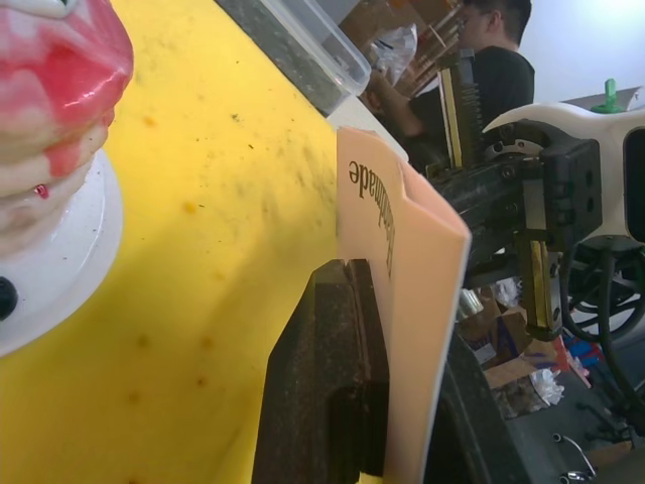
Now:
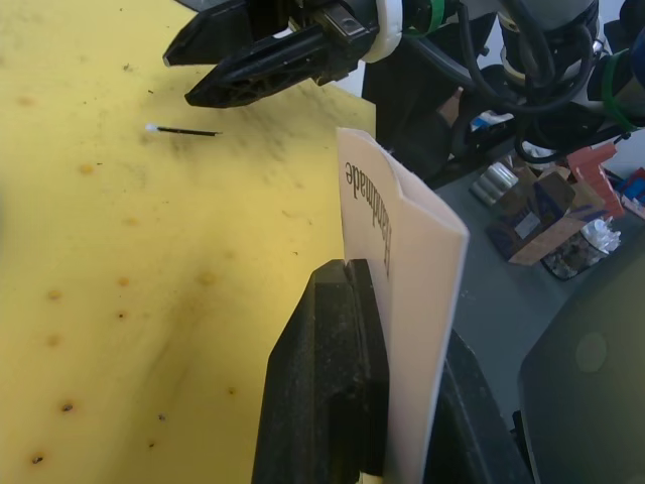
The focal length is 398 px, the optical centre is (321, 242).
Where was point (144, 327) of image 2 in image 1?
[218, 400]
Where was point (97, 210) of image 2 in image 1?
[192, 253]
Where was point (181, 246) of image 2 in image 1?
[259, 315]
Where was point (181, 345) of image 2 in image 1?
[249, 430]
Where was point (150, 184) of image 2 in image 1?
[240, 239]
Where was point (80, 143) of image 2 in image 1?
[187, 178]
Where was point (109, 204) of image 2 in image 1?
[203, 250]
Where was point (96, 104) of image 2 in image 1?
[206, 144]
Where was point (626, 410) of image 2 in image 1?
out of view
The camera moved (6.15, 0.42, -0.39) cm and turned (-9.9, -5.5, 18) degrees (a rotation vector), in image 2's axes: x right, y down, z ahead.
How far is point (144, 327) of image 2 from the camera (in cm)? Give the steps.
Match in image 1: (218, 400)
Lens distortion: small
Corrected for the turn = (218, 400) rotated by (9.9, 5.5, -18) degrees = (301, 340)
Disparity in x = 301 − 144 = 157 px
Pixels from centre = 301 − 321 = -20 px
Depth = (focal length × move right − pixels from centre × move ahead) ÷ disparity = (398 × 6.15 − (-20) × (-0.39)) ÷ 157 = (2447.7 − 7.8) ÷ 157 = 2439.9 ÷ 157 = 15.5 cm
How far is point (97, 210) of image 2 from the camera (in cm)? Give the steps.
Match in image 1: (192, 253)
Lens distortion: small
Corrected for the turn = (192, 253) rotated by (9.9, 5.5, -18) degrees = (231, 218)
Disparity in x = 231 − 97 = 134 px
Pixels from centre = 231 − 321 = -90 px
Depth = (focal length × move right − pixels from centre × move ahead) ÷ disparity = (398 × 6.15 − (-90) × (-0.39)) ÷ 134 = (2447.7 − 35.1) ÷ 134 = 2412.6 ÷ 134 = 18.0 cm
